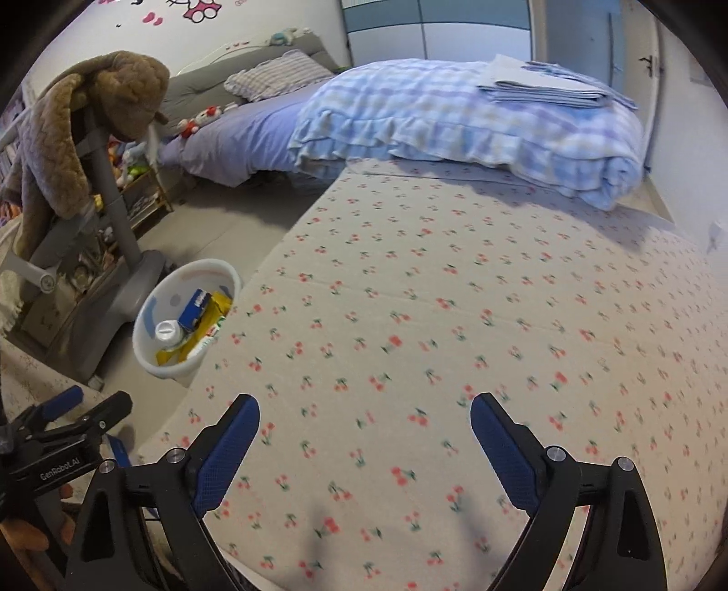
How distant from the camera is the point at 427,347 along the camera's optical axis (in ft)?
0.765

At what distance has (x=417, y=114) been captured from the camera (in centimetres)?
36.5

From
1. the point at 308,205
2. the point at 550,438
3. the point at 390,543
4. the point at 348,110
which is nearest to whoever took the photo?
the point at 390,543

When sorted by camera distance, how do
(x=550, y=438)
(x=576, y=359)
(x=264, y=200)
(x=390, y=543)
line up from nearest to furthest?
1. (x=390, y=543)
2. (x=550, y=438)
3. (x=576, y=359)
4. (x=264, y=200)

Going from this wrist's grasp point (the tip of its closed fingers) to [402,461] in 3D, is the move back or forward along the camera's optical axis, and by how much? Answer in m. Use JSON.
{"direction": "forward", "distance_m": 0.051}

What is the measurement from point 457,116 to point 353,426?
43.7cm

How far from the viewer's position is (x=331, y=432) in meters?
0.200

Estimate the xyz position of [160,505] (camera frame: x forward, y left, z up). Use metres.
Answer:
(0.044, 0.052, -0.047)

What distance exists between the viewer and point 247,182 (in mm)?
1177

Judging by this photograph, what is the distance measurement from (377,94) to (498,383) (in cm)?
51.5

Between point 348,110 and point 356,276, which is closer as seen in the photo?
point 356,276

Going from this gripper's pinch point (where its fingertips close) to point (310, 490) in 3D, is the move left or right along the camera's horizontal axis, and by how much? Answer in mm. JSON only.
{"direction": "left", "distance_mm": 42}

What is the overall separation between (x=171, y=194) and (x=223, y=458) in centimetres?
197.6

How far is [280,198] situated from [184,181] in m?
1.009

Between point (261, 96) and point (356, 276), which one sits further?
point (261, 96)

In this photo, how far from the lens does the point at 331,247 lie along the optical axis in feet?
1.073

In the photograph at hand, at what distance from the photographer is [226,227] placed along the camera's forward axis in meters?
1.019

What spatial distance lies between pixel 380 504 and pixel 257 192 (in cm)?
134.0

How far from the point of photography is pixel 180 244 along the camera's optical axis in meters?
1.026

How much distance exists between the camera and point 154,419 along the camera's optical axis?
54.9cm

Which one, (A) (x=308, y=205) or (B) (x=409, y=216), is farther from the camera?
(A) (x=308, y=205)

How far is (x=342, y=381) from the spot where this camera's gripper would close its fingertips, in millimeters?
99

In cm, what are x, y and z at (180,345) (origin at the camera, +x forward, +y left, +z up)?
(31.7, 24.9, -3.5)

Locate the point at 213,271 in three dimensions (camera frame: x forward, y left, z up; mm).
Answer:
(373, 230, 73)

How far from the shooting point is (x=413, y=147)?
1.297 ft

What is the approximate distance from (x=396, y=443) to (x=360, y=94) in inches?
22.46

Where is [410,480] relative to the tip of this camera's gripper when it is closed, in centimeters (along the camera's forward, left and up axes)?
(4.2, -2.9, -7.6)
